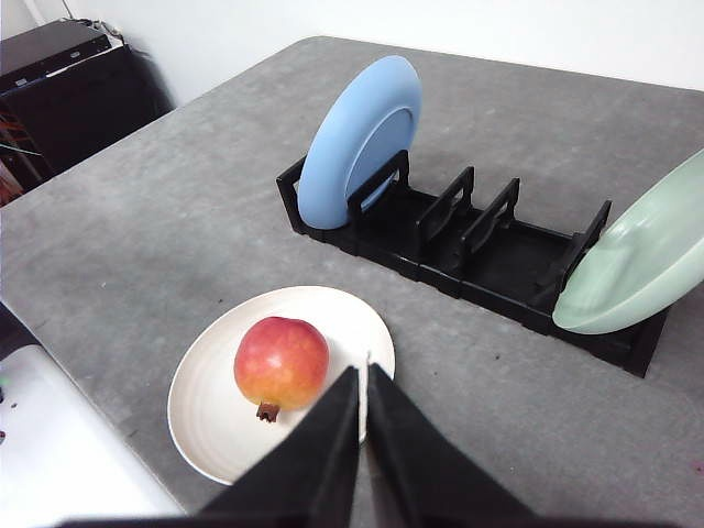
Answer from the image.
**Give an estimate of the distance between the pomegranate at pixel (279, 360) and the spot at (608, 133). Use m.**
Around 0.524 m.

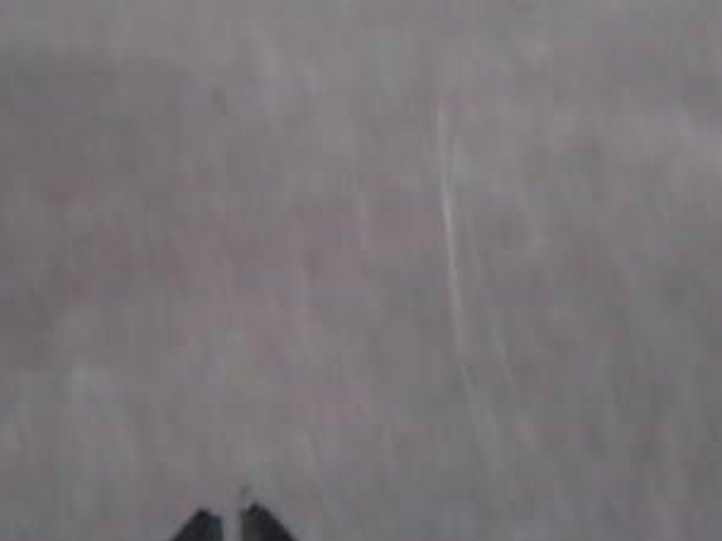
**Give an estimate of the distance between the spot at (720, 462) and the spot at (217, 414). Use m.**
Around 0.138 m.

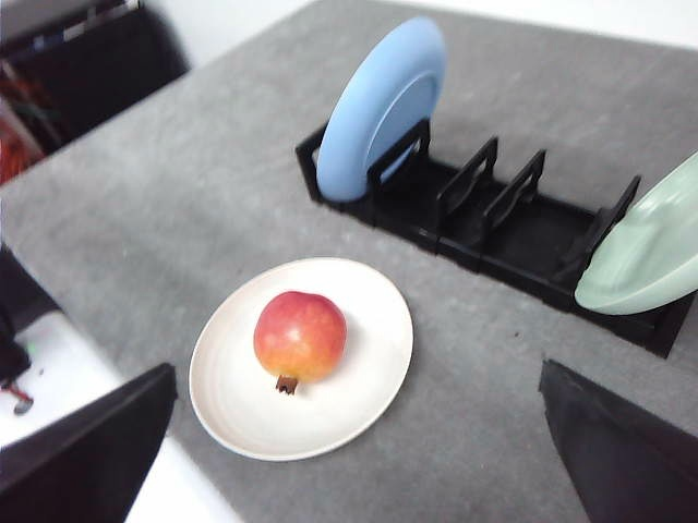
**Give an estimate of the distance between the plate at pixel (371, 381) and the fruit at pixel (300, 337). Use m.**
Around 0.078 m.

